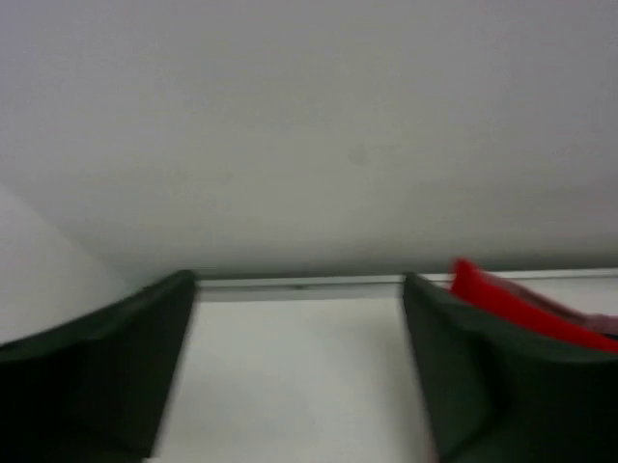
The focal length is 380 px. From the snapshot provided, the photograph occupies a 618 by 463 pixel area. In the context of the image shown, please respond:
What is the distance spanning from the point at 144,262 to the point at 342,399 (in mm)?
321

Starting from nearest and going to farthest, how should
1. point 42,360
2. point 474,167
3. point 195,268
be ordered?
point 42,360 < point 474,167 < point 195,268

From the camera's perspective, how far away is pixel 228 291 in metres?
0.517

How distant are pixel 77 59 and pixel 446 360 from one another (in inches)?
11.47

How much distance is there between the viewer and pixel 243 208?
41.2 cm

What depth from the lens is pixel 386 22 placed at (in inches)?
8.97

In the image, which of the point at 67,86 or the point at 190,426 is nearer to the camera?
the point at 67,86

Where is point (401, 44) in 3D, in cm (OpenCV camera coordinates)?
(5.8, -12.3, 24.1)

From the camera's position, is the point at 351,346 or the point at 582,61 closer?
the point at 582,61

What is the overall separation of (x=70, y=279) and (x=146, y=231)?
100mm

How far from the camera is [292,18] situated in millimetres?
227

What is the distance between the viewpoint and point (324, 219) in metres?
0.428

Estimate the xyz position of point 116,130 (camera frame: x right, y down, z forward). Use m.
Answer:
(-0.162, -0.088, 0.310)

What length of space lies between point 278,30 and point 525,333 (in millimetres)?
222

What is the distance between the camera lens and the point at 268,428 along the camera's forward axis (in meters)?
0.417

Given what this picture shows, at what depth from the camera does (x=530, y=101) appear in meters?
0.278

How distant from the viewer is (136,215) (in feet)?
1.393
